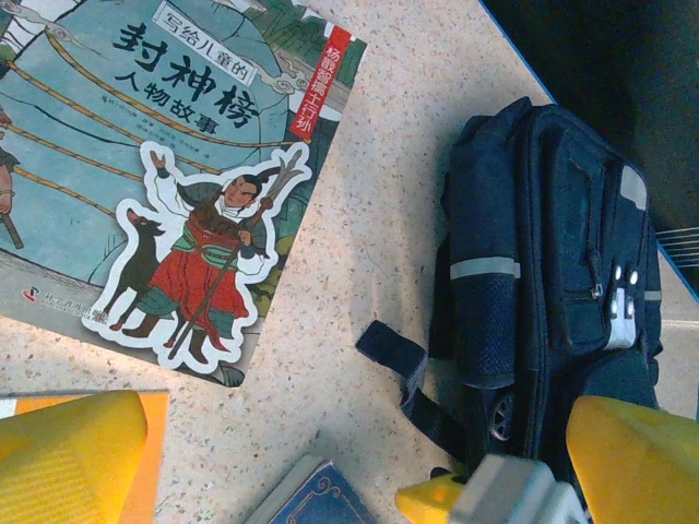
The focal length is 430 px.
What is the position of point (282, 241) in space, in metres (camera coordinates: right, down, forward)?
(-0.037, -0.011, 0.237)

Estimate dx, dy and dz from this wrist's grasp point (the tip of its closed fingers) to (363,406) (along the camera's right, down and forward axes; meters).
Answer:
(0.008, 0.063, 0.192)

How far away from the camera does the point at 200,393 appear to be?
0.728 ft

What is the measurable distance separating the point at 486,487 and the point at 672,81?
47.4 centimetres

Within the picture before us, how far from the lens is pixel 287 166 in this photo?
0.246 m

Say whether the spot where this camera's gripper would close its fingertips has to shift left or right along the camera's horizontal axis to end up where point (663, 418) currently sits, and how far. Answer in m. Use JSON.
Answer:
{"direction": "right", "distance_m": 0.057}

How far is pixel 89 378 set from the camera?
0.631ft

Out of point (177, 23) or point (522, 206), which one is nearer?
point (177, 23)

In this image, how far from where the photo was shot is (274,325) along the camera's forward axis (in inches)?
9.85

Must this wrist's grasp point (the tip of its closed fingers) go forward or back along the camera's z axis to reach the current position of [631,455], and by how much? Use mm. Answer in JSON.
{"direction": "back", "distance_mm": 20}

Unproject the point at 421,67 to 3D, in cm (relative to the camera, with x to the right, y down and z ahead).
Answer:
(5.8, -15.7, 34.2)

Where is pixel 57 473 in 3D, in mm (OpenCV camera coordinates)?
(-48, 34, 68)

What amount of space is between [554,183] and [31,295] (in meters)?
0.314

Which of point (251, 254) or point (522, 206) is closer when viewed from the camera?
point (251, 254)

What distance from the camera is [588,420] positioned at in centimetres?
8.6

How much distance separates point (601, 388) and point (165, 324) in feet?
1.021

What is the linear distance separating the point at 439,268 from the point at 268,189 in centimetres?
15.9

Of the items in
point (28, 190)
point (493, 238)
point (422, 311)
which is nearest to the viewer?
point (28, 190)

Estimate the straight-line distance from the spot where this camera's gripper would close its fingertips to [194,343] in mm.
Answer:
137

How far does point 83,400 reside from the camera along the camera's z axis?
0.086 m

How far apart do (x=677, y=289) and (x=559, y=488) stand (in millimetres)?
699

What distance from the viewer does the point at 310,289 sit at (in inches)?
10.51

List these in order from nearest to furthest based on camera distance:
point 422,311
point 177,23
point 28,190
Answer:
1. point 28,190
2. point 177,23
3. point 422,311

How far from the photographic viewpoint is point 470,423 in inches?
11.04

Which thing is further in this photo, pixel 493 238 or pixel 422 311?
pixel 422 311

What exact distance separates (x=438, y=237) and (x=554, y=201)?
0.288 feet

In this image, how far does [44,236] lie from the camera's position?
0.183m
